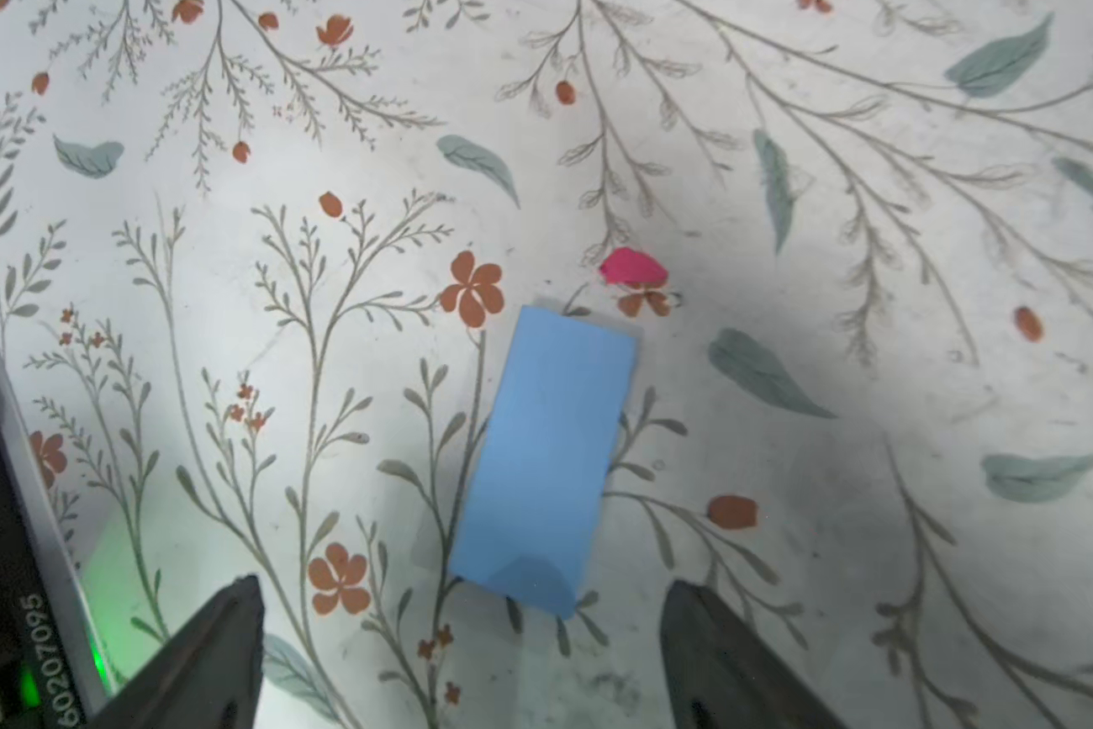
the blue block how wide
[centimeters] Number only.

2.8

